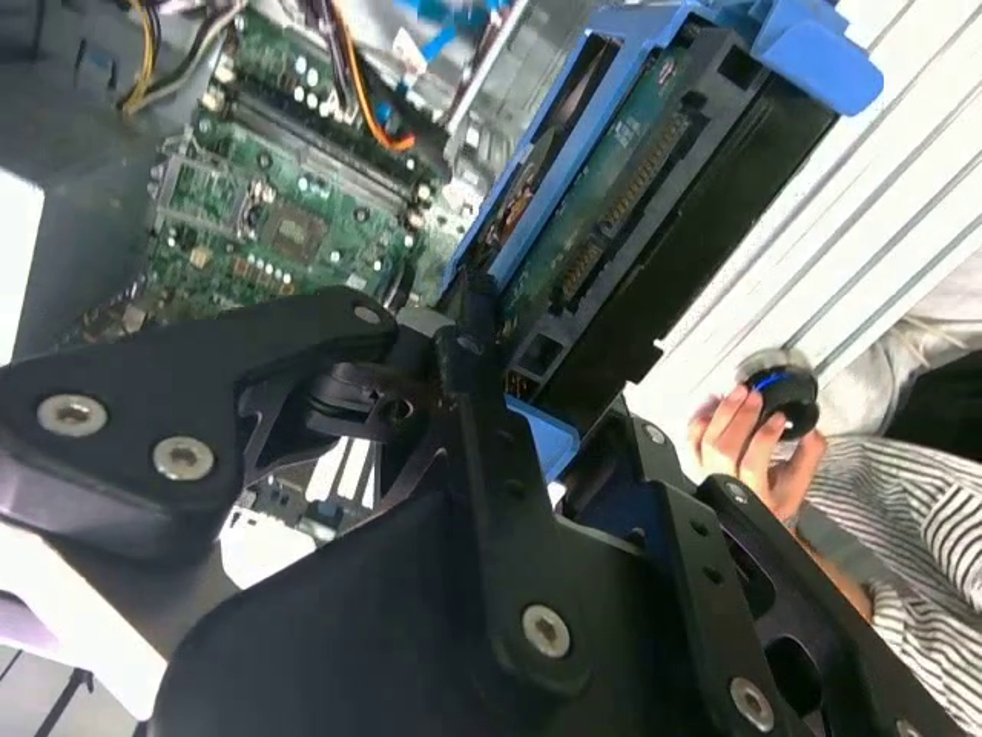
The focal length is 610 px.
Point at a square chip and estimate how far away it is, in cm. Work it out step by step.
Location: (295, 231)
Opposite edges: (268, 221), (319, 245)
Size in pixels = sqrt((319 - 268)**2 + (245 - 221)**2) = 56 px
Real size ~ 4.0 cm
Depth = focal length * real size / size in pixels = 610 * 4.0 / 56 = 43.6 cm
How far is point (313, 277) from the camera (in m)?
0.469
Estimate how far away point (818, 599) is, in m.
0.094
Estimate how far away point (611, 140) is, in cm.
12.0
